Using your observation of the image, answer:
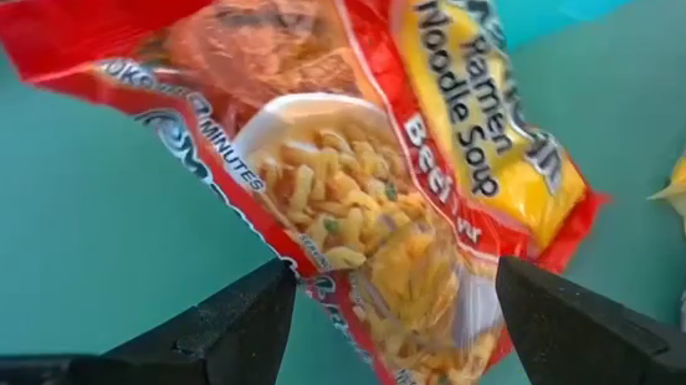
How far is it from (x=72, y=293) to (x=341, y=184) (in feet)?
0.254

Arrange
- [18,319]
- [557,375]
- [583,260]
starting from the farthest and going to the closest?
[583,260], [18,319], [557,375]

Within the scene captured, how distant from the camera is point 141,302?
0.111 metres

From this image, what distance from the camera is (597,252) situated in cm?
17.5

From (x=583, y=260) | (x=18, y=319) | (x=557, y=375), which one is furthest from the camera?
(x=583, y=260)

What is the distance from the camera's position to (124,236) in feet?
0.368

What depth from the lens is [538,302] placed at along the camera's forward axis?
8.2cm

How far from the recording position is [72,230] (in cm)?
10.8

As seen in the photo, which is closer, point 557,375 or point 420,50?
point 557,375

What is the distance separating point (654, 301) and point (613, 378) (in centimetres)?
16.5

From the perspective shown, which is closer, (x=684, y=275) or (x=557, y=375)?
(x=557, y=375)

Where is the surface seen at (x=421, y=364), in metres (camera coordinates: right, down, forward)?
(0.020, 0.044, 0.102)

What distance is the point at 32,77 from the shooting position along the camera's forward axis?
0.245ft

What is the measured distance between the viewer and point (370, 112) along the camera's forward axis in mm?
93

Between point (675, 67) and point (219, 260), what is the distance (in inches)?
9.93

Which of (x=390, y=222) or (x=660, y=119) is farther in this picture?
(x=660, y=119)

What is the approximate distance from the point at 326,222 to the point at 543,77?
14.2 cm

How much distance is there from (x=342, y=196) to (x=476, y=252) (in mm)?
50

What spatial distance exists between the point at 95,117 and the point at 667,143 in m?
0.254

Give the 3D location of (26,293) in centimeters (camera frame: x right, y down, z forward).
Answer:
(-7.9, 2.6, 10.3)

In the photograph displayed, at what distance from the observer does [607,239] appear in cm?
17.8

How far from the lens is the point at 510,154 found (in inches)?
4.99

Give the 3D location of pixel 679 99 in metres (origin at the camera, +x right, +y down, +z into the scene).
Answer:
(0.182, -0.050, 0.209)
